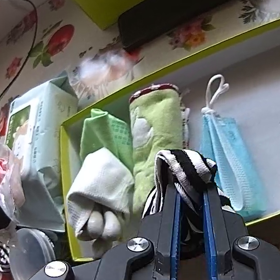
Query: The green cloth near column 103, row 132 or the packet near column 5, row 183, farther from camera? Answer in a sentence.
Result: Checking the green cloth near column 103, row 132 against the packet near column 5, row 183, the farther from the camera turns out to be the green cloth.
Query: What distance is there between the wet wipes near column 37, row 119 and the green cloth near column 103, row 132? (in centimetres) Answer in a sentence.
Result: Taking depth into account, the wet wipes near column 37, row 119 and the green cloth near column 103, row 132 are 8.6 centimeters apart.
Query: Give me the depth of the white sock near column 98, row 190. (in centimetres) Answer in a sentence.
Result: The camera is separated from the white sock near column 98, row 190 by 21.4 centimeters.
